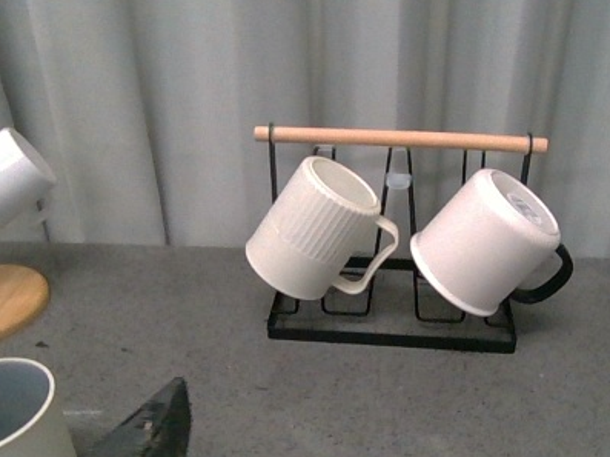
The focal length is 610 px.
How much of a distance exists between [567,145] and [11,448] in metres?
0.59

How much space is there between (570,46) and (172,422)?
2.086 feet

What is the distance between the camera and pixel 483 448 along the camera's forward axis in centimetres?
43.6

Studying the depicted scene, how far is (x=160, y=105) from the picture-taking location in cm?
65.7

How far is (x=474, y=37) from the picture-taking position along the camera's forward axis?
0.61 metres

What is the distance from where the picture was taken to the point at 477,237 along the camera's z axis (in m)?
0.46

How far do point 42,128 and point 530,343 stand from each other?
549 mm

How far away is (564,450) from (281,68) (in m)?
0.43

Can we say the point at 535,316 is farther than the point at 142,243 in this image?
No

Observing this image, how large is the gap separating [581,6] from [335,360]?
1.372 feet

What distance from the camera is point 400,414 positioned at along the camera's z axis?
0.47m

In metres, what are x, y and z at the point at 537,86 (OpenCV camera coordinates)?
(0.238, -0.145, 0.619)

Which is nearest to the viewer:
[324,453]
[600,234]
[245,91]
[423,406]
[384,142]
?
[324,453]

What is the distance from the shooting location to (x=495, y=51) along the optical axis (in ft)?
1.97

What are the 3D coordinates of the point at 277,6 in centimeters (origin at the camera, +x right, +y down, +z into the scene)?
(-2.5, -20.8, 58.7)

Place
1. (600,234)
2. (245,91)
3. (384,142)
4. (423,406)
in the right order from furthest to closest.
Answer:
1. (600,234)
2. (245,91)
3. (384,142)
4. (423,406)

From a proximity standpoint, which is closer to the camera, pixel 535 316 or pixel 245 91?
pixel 535 316

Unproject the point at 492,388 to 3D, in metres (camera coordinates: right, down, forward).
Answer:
(0.155, 0.132, 0.491)

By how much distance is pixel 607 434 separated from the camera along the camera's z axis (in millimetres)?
442

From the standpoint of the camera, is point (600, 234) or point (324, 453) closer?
point (324, 453)

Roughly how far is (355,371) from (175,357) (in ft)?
0.52

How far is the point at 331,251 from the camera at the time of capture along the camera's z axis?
0.50 meters

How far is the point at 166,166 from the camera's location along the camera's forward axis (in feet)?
2.27
